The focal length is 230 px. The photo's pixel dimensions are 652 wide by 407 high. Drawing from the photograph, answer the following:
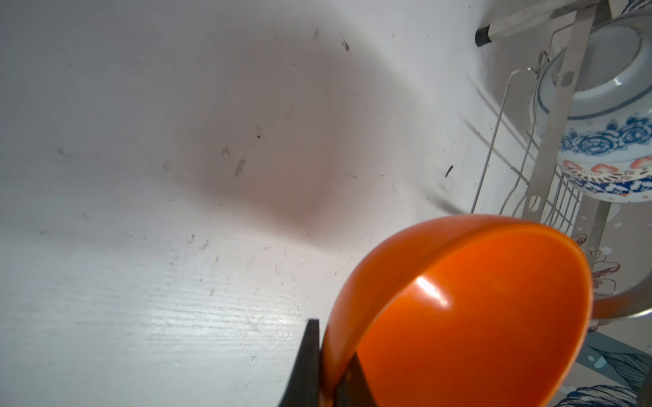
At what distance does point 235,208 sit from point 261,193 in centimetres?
1.8

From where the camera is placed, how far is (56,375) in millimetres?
106

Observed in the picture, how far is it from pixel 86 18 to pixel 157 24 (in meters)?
0.025

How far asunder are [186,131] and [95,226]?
0.058 metres

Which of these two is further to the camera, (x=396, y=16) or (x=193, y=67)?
(x=396, y=16)

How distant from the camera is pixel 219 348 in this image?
5.71 inches

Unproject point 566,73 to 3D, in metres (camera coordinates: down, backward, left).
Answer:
(-0.090, -0.176, -0.186)

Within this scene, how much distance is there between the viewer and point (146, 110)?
0.109 m

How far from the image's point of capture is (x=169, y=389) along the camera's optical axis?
0.133 meters

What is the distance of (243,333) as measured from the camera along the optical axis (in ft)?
0.500

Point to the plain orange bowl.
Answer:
(476, 317)

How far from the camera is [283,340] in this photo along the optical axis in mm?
170

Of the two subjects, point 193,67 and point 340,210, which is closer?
point 193,67

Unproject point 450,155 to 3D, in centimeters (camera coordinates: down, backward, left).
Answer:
(-4.4, -25.0, -13.7)

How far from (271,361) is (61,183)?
0.155m

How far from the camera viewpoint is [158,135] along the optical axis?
11.3 centimetres

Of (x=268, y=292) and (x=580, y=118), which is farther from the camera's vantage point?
(x=580, y=118)

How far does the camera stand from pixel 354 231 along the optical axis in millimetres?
192
